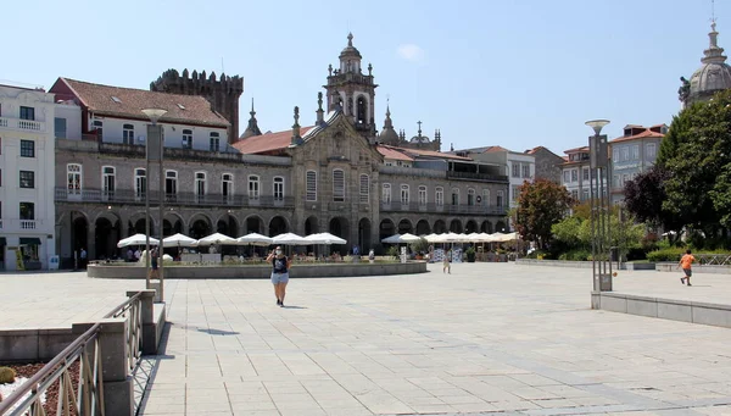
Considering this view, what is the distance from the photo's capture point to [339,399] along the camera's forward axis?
334 inches

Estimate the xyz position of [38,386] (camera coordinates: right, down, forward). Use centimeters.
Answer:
(-212, 116, 517)

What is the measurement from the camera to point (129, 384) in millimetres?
7395

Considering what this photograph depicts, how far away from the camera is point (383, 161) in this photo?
6700 cm

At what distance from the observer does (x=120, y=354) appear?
23.9ft

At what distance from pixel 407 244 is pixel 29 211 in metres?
31.1

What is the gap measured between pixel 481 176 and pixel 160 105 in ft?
106

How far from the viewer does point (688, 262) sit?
26359 millimetres

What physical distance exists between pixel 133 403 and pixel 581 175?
249ft

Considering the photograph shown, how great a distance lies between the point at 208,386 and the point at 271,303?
11494 mm

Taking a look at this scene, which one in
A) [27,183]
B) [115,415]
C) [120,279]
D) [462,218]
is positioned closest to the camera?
[115,415]

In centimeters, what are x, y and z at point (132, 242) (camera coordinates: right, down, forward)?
(-1214, 177, 4144)

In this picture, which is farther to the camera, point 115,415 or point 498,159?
point 498,159

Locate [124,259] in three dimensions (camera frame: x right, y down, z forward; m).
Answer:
(-15.15, 3.22, 50.16)

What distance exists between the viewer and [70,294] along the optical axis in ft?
73.9

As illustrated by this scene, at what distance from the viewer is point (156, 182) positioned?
54469 millimetres

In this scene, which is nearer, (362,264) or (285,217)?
(362,264)

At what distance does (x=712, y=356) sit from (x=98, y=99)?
48838mm

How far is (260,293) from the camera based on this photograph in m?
24.4

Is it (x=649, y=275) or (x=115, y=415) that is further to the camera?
(x=649, y=275)

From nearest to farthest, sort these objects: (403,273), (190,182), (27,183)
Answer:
1. (403,273)
2. (27,183)
3. (190,182)

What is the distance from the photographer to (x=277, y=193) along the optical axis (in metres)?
60.5

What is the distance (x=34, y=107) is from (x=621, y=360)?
139 feet
